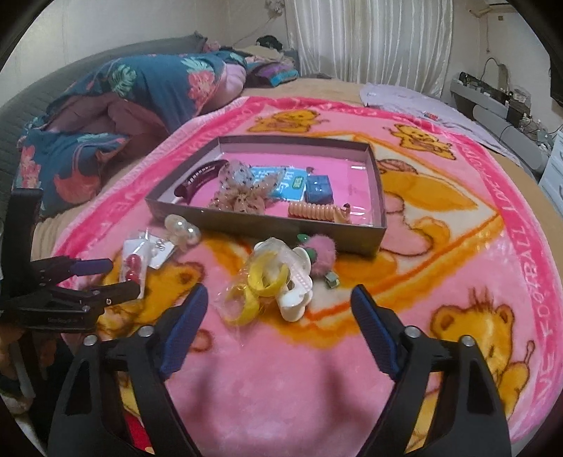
Any idea how far point (277, 156) is from point (409, 254)? Answer in cm. Tell me briefly. Answer: Estimated: 28.5 cm.
What distance is point (409, 254) from the camera at? Answer in cm. Tell me briefly. Answer: Approximately 21.3 cm.
Estimate the real-world distance between point (236, 47) and point (329, 190). Answer in cm. Tell me briefly. Answer: Roughly 257.6 cm in a straight line.
I need to know which is nearer the camera, point (329, 190) or point (277, 156). Tell me briefly. Answer: The closer one is point (329, 190).
nearer the camera? point (236, 47) or point (164, 246)
Tell me briefly. Answer: Point (164, 246) sits closer.
